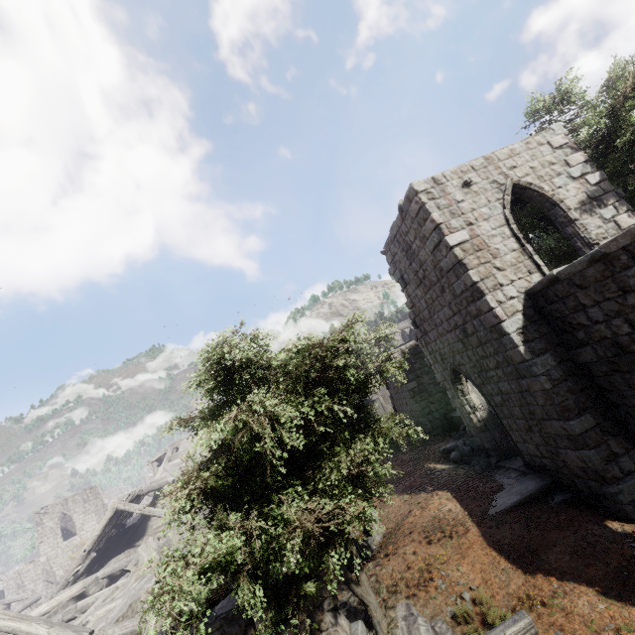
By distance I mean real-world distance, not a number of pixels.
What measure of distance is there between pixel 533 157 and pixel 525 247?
354 cm

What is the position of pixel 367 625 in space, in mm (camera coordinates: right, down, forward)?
(1182, 7266, 7488)

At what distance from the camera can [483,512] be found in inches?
375

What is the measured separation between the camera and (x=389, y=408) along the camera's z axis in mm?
34375

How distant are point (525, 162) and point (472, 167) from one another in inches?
70.8

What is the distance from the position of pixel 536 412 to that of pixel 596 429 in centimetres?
132

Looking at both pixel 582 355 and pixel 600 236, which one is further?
pixel 600 236

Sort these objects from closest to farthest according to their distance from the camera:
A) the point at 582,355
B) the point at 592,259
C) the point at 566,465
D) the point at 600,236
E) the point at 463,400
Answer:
the point at 592,259, the point at 582,355, the point at 566,465, the point at 600,236, the point at 463,400

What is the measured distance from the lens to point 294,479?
6.46 metres

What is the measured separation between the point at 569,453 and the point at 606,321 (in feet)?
12.2

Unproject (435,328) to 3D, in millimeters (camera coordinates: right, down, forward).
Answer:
(4646, 451, 12547)

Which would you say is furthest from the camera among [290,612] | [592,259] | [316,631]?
[592,259]

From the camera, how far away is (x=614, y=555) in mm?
6719

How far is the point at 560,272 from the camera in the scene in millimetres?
7758

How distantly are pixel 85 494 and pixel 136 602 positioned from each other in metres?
33.9

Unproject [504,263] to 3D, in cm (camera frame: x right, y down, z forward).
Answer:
(549, -159, 932)

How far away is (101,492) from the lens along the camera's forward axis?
4100cm

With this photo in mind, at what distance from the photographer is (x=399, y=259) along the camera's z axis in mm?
12883

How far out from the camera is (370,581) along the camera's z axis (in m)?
8.62

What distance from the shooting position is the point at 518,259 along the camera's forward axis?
369 inches

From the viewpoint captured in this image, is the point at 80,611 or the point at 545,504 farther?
the point at 80,611

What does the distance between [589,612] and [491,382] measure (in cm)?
570

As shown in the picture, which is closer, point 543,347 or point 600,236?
point 543,347
